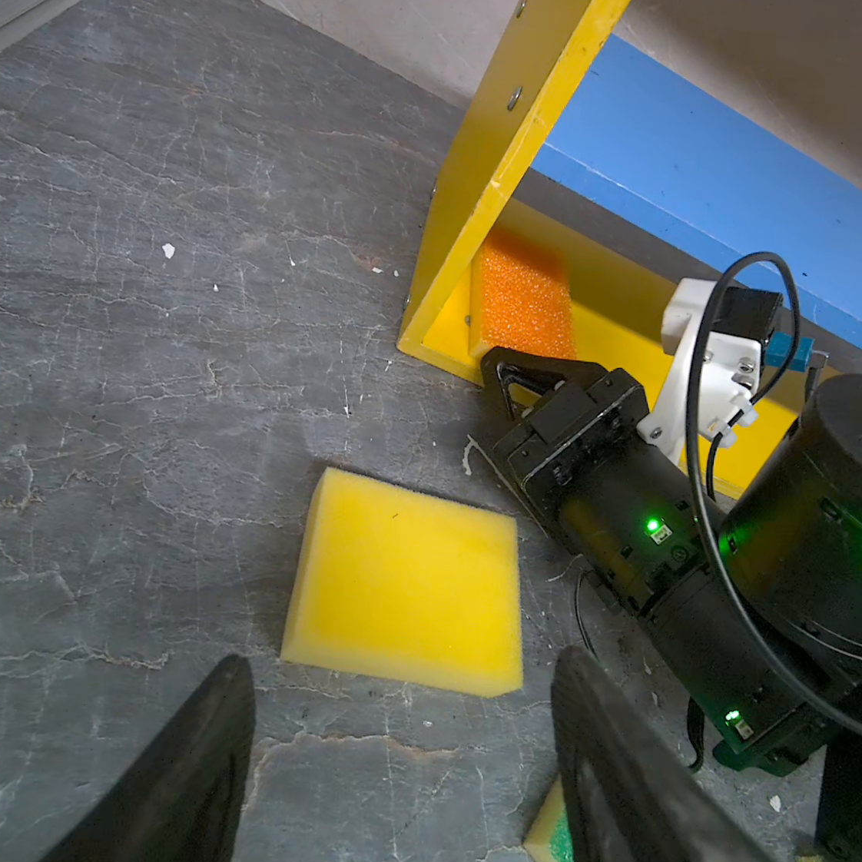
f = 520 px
Let's figure out how wide the yellow foam sponge seen at (404, 604) is. Give it in cm. -> Close to 9.9cm.
How far are the yellow foam sponge seen at (404, 604) and the orange sponge seen at (517, 277) from each other? Give it in cm. -> About 22.5cm, straight-line.
What's the depth to the orange sponge seen at (517, 277)? Give it in cm. -> Depth: 35.5cm.
